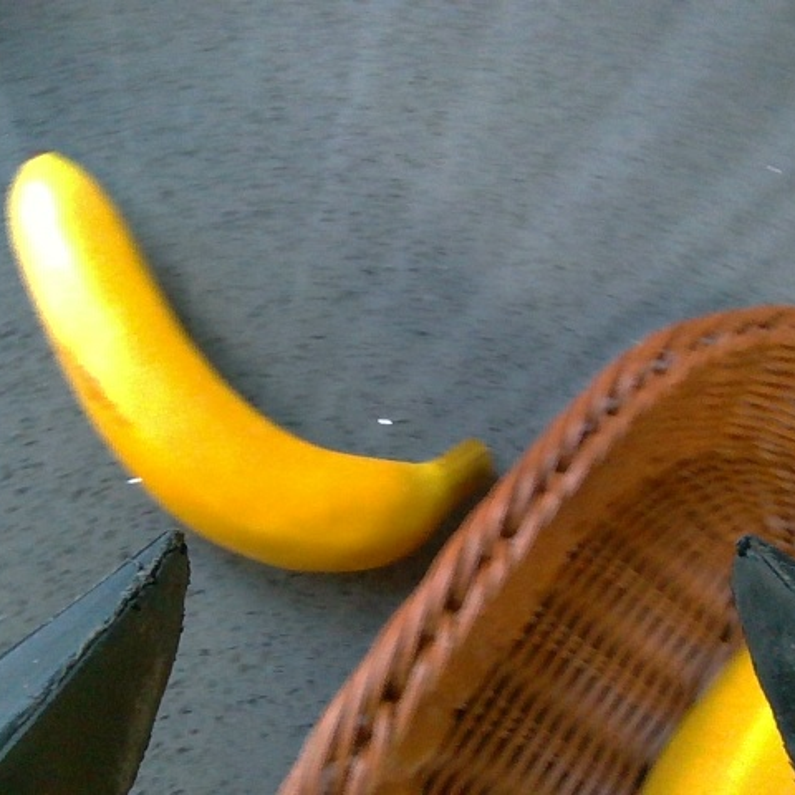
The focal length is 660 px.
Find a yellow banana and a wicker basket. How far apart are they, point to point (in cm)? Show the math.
Yellow banana: at (275, 497), depth ≈ 18.7 cm
Wicker basket: at (568, 621), depth ≈ 21.9 cm
Offset in the image plane ≈ 10.2 cm
Depth offset = 21.9 - 18.7 = 3.2 cm
Distance = √(offset in the image plane² + depth offset²) = √(10.2² + 3.2²) = 10.7 cm
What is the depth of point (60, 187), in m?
0.206
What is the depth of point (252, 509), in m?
0.186
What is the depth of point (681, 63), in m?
0.354
